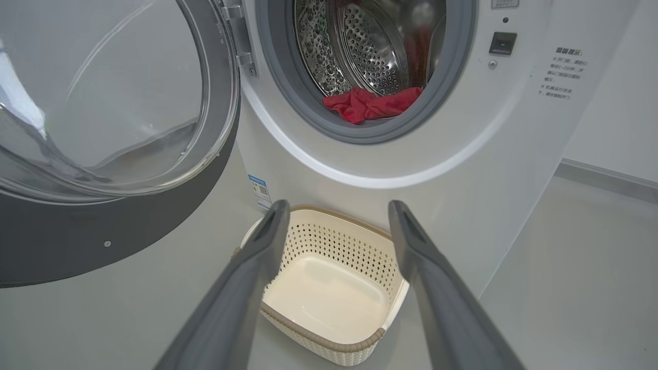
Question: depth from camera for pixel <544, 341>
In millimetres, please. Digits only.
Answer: 451

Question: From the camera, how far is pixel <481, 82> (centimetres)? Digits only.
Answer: 29.4

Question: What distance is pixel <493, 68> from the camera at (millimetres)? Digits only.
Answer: 280

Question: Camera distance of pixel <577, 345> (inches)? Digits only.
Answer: 17.4

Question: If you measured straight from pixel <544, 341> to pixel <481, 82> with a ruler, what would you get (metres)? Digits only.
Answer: 0.491

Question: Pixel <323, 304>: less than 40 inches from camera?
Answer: Yes

